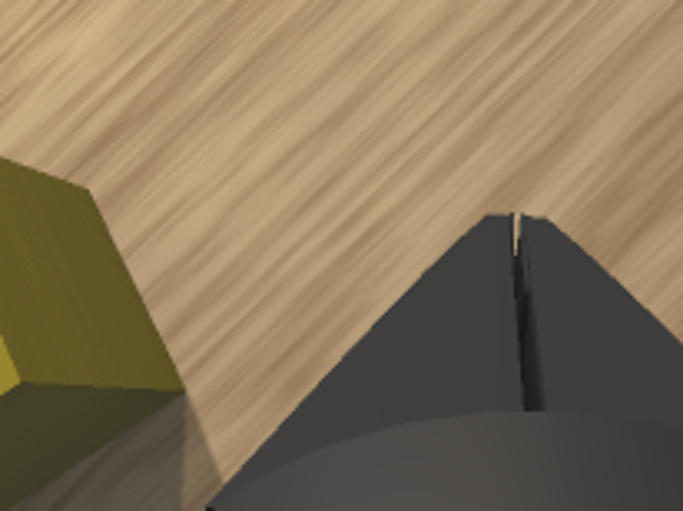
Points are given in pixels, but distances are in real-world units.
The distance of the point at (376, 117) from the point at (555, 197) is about 6.6cm.
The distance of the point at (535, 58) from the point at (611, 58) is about 2.5cm.
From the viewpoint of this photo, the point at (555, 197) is 33.1cm away.
